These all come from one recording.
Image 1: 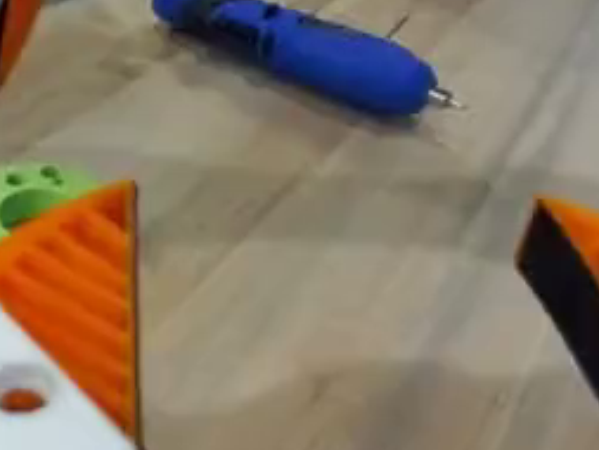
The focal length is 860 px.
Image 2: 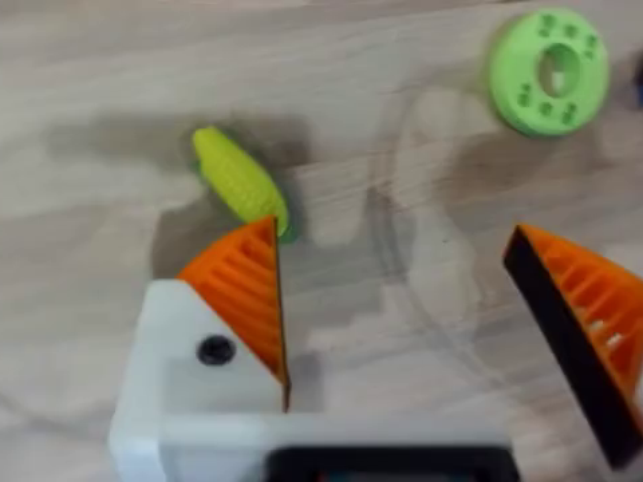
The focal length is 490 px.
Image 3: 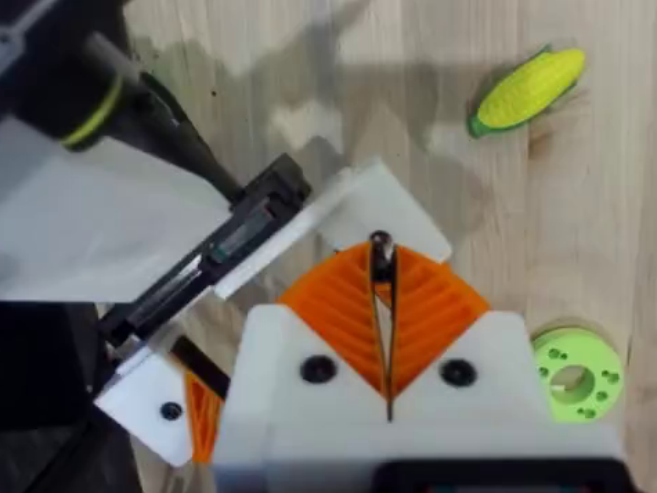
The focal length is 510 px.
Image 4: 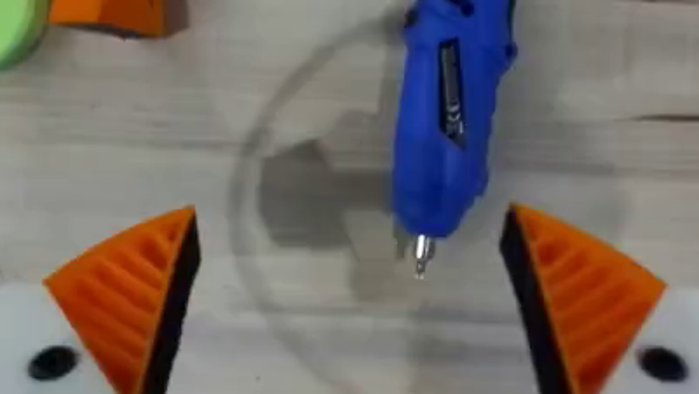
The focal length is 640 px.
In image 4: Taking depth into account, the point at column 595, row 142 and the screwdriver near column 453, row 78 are 10 centimetres apart.
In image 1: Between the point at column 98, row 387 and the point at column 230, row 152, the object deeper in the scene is the point at column 230, row 152.
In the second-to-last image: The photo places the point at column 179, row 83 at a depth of 38 centimetres.
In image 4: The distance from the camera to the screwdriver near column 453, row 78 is 29 centimetres.
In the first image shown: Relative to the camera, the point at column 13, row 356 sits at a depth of 13 centimetres.
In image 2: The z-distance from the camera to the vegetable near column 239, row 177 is 31 centimetres.
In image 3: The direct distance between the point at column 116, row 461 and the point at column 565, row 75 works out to 152 centimetres.
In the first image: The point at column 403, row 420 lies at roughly 38 centimetres from the camera.
